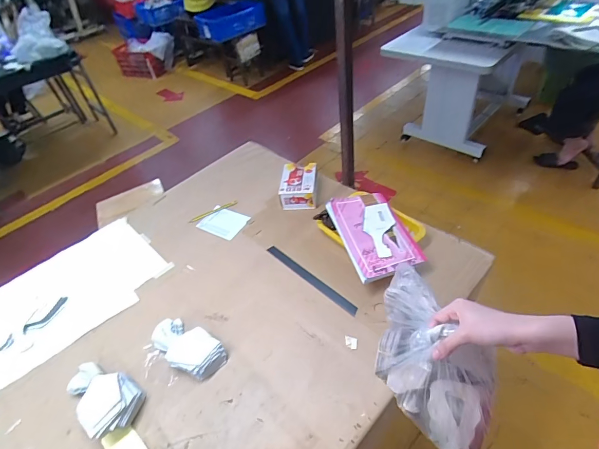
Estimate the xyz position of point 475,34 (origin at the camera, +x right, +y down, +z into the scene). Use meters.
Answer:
(0.974, -1.053, 1.951)

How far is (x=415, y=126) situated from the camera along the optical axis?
2.474 metres

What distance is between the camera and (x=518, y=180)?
204.8 centimetres

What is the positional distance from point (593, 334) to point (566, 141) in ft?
7.206

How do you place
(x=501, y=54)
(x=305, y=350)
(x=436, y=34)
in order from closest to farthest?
1. (x=305, y=350)
2. (x=501, y=54)
3. (x=436, y=34)

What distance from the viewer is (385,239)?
2.863 ft

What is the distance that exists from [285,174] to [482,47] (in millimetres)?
1516

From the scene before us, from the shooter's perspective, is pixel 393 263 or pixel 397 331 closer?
pixel 397 331

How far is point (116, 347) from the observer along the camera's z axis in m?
0.818

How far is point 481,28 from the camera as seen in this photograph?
194.9 centimetres

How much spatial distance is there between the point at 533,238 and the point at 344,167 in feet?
4.423

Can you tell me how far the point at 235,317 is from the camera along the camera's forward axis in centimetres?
85.5

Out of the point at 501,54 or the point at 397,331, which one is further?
the point at 501,54

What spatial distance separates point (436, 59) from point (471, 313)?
2.076 meters

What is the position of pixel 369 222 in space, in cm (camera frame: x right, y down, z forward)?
(17.9, -0.5, 90.8)

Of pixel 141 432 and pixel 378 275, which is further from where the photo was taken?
pixel 378 275

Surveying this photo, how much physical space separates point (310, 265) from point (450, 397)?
48.1 cm

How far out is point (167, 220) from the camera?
1126mm

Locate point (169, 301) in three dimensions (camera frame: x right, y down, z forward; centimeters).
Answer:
(-33.3, 19.6, 90.1)

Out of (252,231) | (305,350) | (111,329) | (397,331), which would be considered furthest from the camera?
(252,231)

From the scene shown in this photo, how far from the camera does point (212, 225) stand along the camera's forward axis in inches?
42.52

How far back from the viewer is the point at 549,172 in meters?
2.062

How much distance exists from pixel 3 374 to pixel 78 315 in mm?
184
